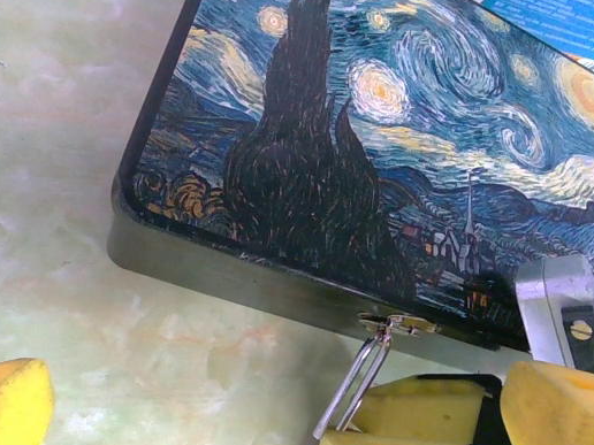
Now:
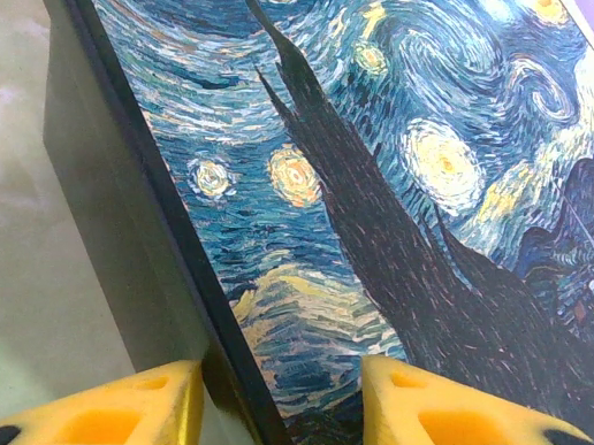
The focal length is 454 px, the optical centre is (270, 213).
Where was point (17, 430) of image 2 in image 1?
on the gripper
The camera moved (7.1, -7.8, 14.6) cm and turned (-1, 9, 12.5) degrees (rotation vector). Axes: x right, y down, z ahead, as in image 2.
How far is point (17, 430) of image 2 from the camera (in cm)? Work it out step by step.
Match in image 1: it moves with the camera, so can't triangulate
Depth ~ 6.4 cm
